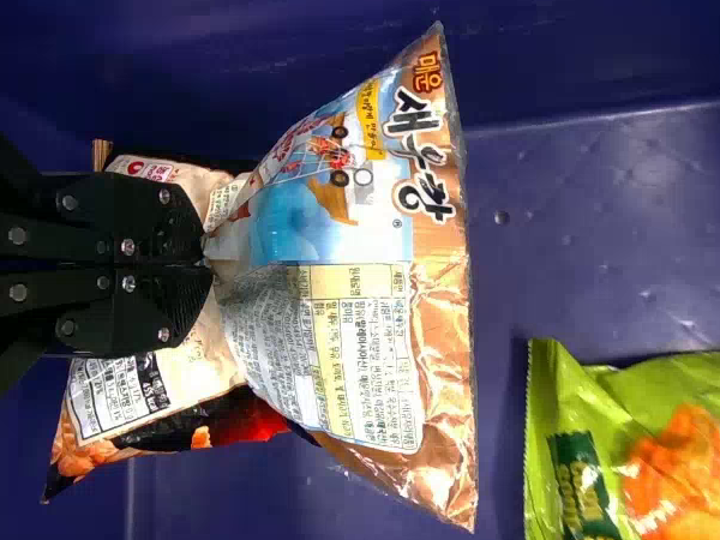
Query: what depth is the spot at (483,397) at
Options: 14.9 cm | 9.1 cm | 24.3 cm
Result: 24.3 cm
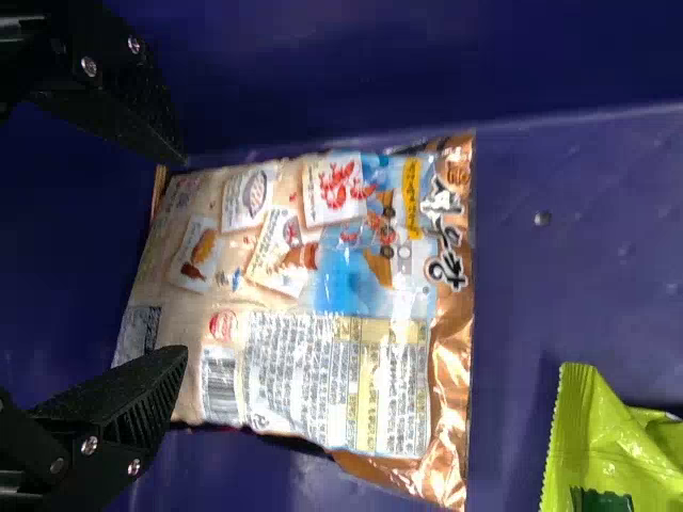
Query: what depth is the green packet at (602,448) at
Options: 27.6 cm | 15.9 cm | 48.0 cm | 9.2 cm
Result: 15.9 cm
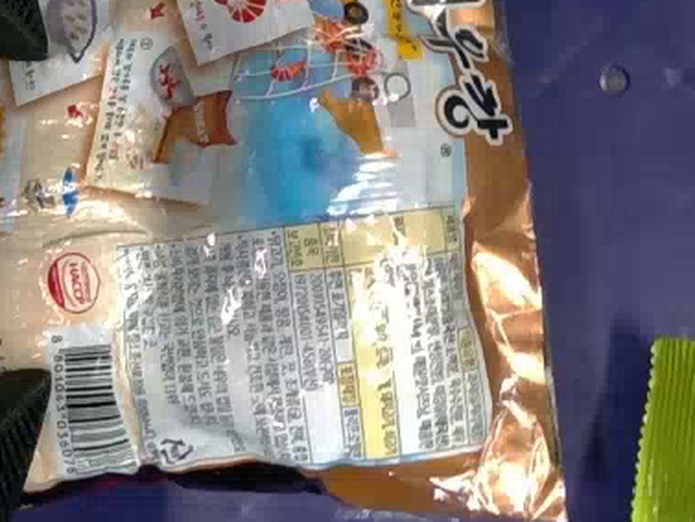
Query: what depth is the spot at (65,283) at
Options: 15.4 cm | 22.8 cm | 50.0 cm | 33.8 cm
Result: 15.4 cm
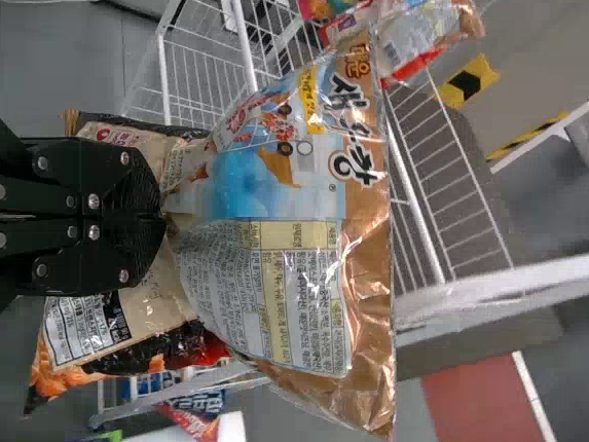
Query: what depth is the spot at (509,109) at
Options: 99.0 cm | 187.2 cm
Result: 187.2 cm
